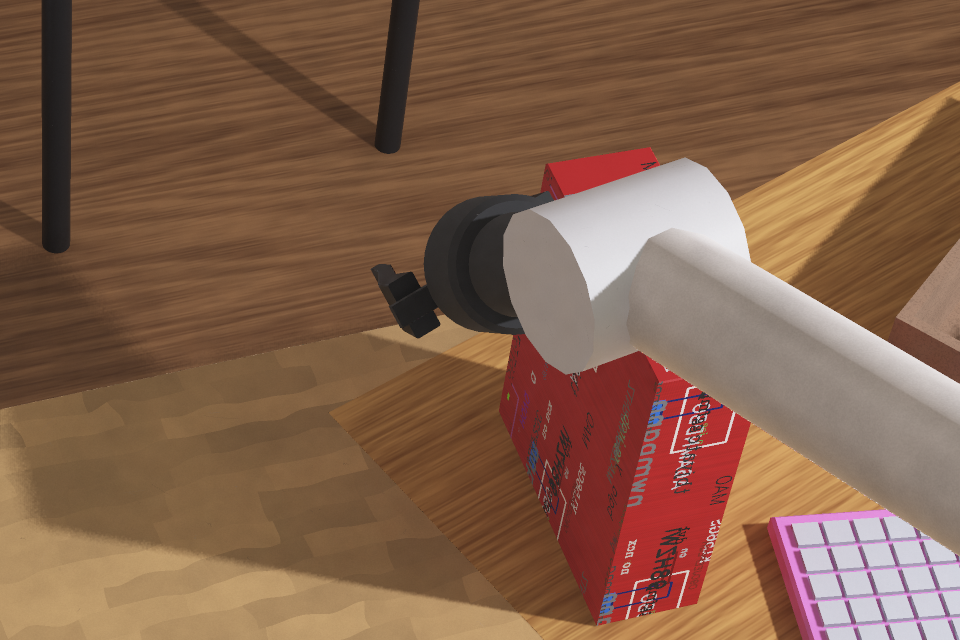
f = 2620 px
Pixel [855, 66] has a depth from the camera of 9.8 ft.
The camera sees pixel [103, 0] at a depth of 9.5 ft.
Straight-line distance, pixel [429, 456] to pixel [568, 479]: 0.3 ft.
The depth of pixel [866, 481] is 3.0 ft.
The z-distance from the camera to pixel [867, 585] is 5.0 ft.
The direct distance between pixel [867, 585] and pixel [103, 0] works out to 5.3 ft.
The distance between the lens and pixel [510, 427] is 5.2 ft.
